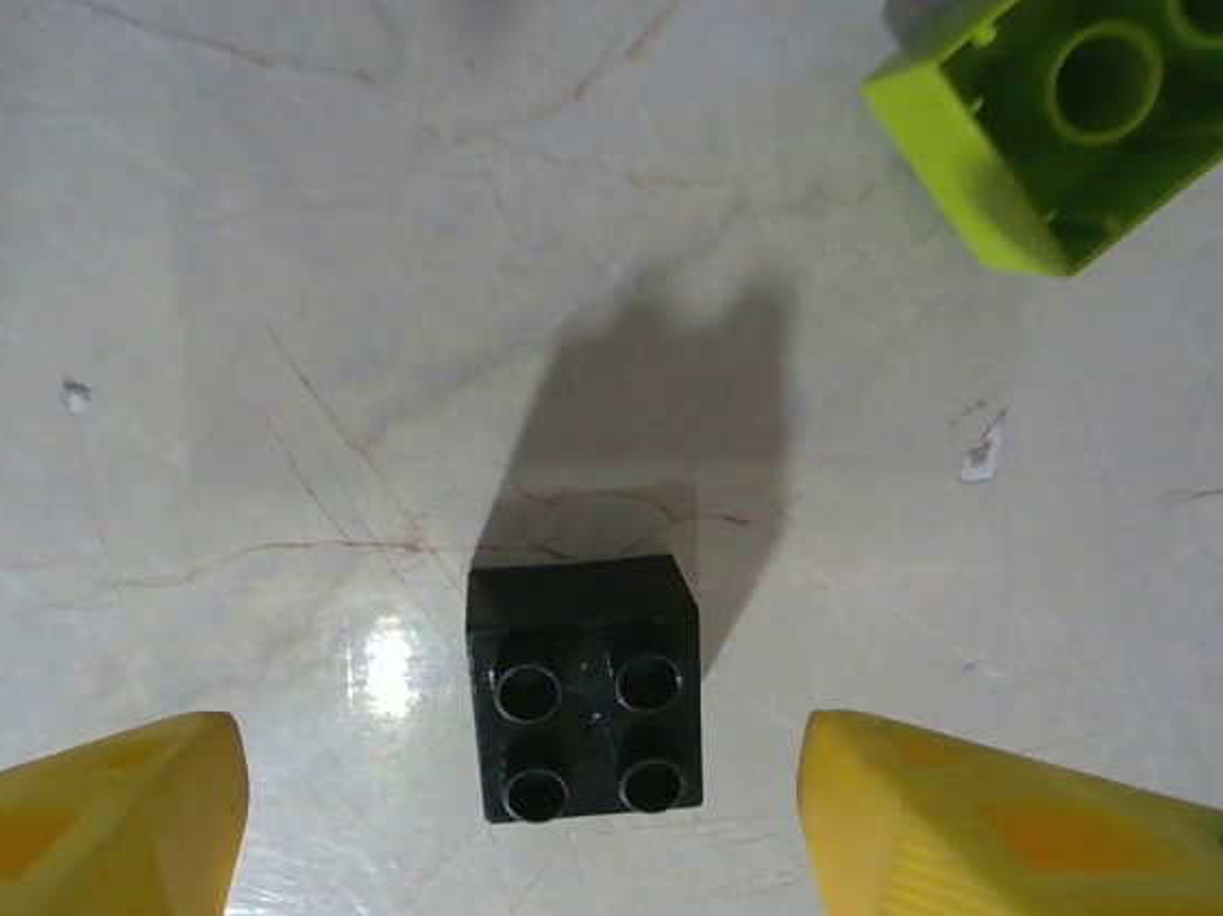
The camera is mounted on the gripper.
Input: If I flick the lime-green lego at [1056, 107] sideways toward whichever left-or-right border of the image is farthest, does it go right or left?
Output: left
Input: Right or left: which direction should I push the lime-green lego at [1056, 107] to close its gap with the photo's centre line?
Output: left
